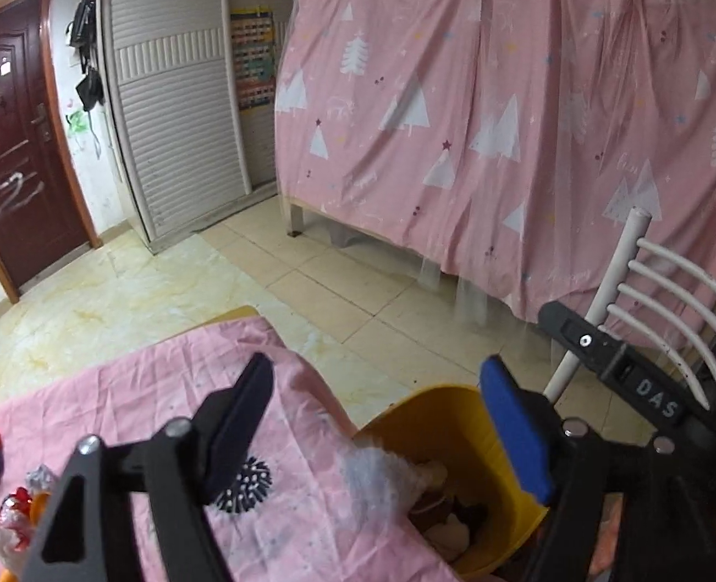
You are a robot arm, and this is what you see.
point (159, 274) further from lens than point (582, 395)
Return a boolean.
True
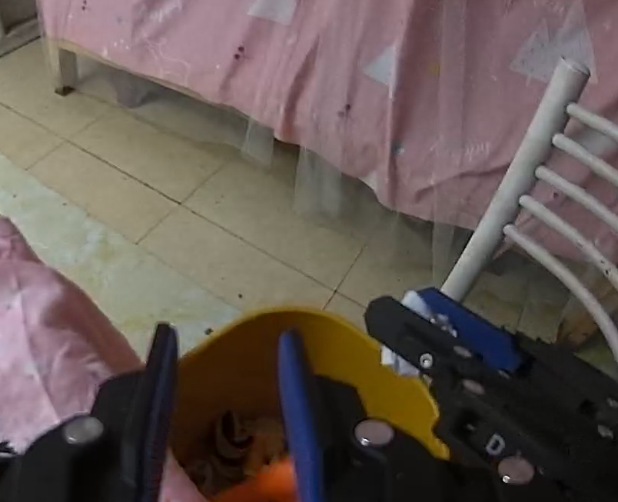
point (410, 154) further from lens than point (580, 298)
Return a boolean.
True
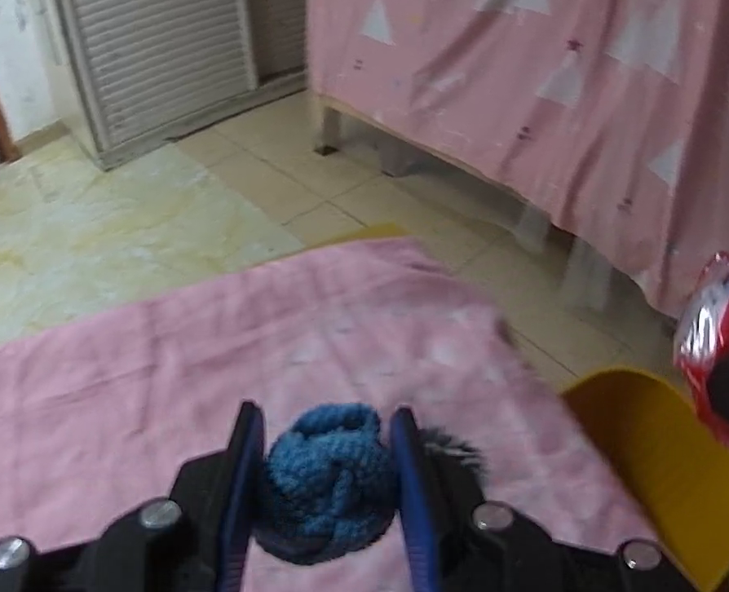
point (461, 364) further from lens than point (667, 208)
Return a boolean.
False
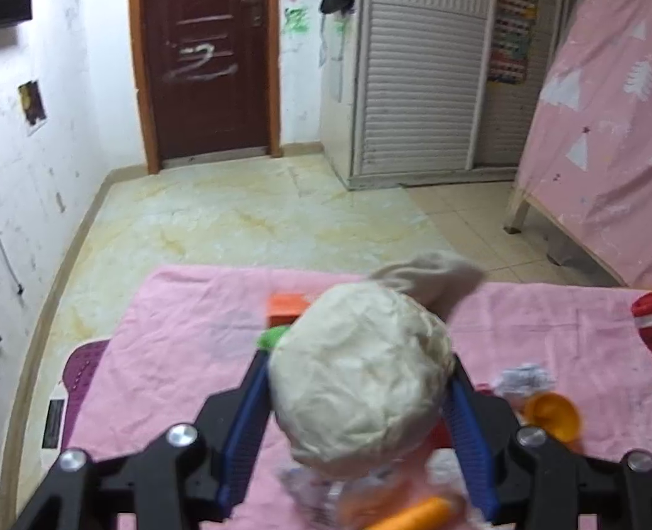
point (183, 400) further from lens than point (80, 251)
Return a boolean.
False
